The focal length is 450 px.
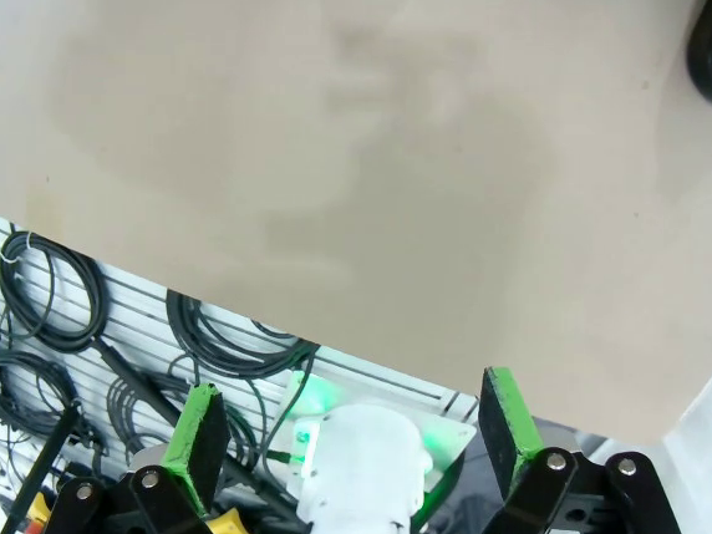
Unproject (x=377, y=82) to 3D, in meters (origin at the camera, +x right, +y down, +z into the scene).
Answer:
(0.013, -0.108, 0.250)

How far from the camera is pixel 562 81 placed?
9.41 inches

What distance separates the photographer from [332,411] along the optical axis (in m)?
0.522

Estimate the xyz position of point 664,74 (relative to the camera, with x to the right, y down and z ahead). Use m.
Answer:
(0.201, -0.128, 0.226)

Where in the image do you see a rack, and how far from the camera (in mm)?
[135,301], 501 mm

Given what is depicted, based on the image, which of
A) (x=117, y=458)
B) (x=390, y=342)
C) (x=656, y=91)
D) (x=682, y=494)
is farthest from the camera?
(x=682, y=494)

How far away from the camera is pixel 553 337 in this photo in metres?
0.312

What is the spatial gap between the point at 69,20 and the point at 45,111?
0.232 ft

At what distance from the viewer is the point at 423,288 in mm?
304

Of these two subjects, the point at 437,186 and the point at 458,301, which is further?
the point at 458,301

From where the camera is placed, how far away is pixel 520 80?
0.794ft

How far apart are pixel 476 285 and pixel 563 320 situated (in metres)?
0.075

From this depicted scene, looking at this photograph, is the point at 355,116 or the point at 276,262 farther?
the point at 276,262

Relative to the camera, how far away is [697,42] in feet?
0.677

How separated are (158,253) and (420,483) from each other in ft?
1.278

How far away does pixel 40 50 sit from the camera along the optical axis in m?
0.245

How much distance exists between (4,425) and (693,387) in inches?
40.45

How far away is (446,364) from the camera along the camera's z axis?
1.078ft
